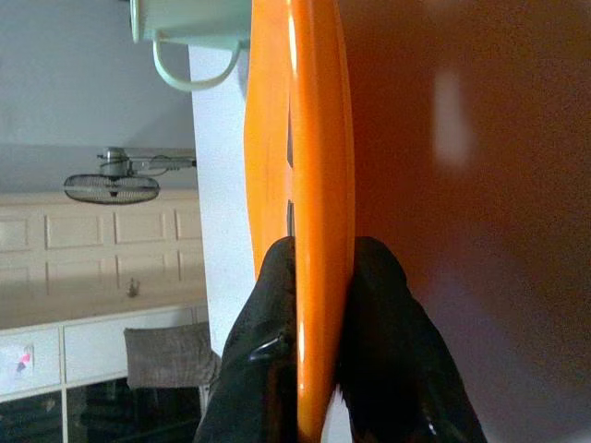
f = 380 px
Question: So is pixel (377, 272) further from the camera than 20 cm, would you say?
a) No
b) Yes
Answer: a) No

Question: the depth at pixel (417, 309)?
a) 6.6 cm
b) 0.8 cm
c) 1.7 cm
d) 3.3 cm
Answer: a) 6.6 cm

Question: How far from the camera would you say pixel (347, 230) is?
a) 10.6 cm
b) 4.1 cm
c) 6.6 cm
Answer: c) 6.6 cm

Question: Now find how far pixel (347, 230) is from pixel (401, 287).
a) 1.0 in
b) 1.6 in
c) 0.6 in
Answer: c) 0.6 in

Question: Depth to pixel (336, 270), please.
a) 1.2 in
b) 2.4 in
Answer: b) 2.4 in

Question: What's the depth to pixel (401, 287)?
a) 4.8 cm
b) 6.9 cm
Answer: b) 6.9 cm

